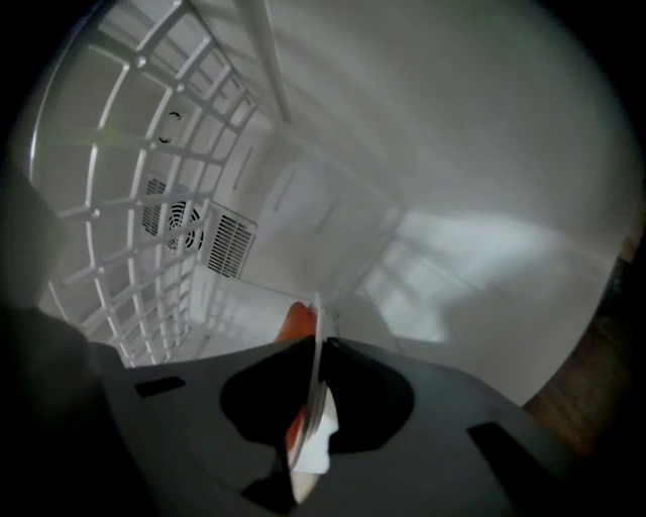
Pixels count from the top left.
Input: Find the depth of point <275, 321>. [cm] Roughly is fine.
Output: 24cm.
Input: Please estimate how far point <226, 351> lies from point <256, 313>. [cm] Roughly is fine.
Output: 10cm.
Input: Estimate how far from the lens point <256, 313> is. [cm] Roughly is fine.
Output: 23cm.
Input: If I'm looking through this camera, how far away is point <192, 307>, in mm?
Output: 213mm.
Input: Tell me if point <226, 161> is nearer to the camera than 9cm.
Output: No.
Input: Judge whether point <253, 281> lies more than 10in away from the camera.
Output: No.
